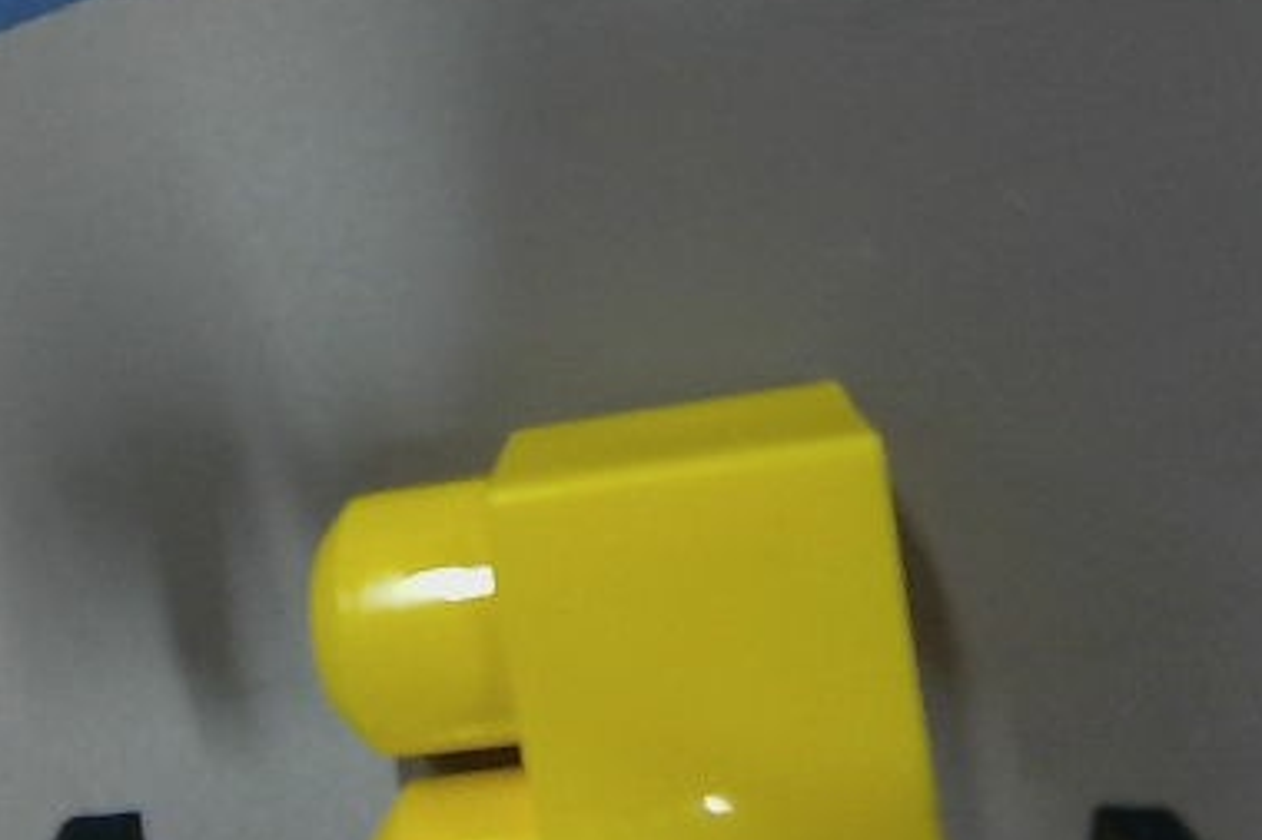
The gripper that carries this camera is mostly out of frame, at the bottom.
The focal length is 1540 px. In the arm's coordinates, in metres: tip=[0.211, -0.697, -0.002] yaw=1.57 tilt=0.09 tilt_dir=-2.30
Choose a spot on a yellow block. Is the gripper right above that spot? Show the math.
Yellow block: pixel (715, 748)
Going straight down, the gripper lands at: (626, 827)
Error right in the picture ≈ 0.008 m
Error up in the picture ≈ 0.019 m
Picture right, in the arm's axes = (cos(yaw), sin(yaw)) = (cos(1.57), sin(1.57)) = (0.001, 1.000)
Picture up, in the arm's axes = (-sin(yaw), cos(yaw)) = (-1.000, 0.001)
Move = error right × picture right + error up × picture up = 0.008 × (0.001, 1.000) + 0.019 × (-1.000, 0.001) = (-0.019, 0.008) m
Target = tip + move = (0.211, -0.697) + (-0.019, 0.008) = (0.192, -0.689) m
Length of the move = √((-0.019)² + 0.008²) = 0.021 m
Lined up (within 0.02 m)? 0.021 ≥ 0.02, so no
